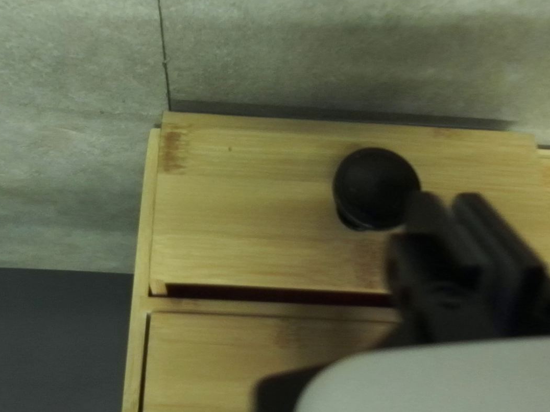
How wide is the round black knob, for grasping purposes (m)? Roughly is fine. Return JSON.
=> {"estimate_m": 0.03}
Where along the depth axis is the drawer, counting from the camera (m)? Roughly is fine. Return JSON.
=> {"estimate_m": 0.22}
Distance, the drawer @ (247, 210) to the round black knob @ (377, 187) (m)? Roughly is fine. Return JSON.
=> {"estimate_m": 0.05}
